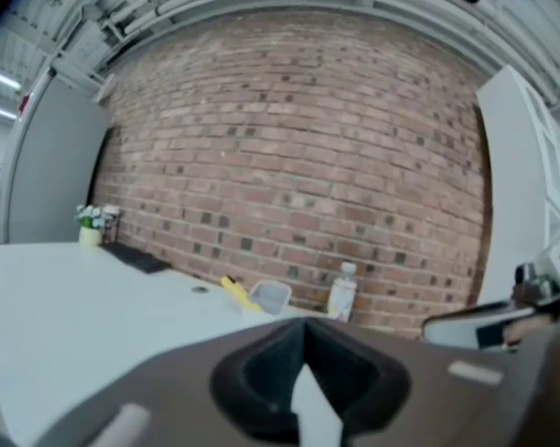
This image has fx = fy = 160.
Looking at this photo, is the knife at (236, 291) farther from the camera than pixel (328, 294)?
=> no
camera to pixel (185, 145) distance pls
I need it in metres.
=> Around 0.644 metres.
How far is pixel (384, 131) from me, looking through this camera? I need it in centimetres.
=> Its depth is about 50.2 centimetres.
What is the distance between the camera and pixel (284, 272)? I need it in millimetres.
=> Roughly 531 millimetres.
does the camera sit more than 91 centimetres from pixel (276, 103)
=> no
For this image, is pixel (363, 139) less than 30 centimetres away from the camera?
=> no
